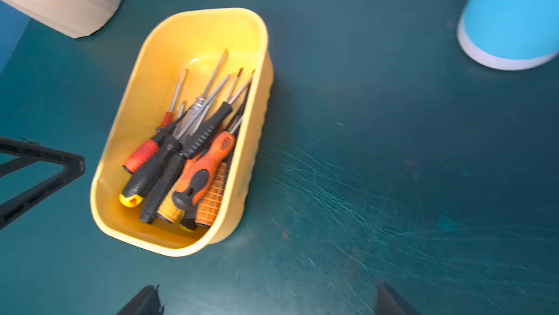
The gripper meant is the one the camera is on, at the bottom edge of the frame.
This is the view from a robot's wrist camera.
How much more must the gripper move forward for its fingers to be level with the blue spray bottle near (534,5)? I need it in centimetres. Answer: 15.8cm
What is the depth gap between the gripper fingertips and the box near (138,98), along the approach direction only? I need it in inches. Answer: 10.1in
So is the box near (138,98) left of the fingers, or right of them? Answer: left
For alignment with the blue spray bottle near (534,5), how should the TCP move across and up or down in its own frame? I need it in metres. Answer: right by 0.200m, up by 0.098m
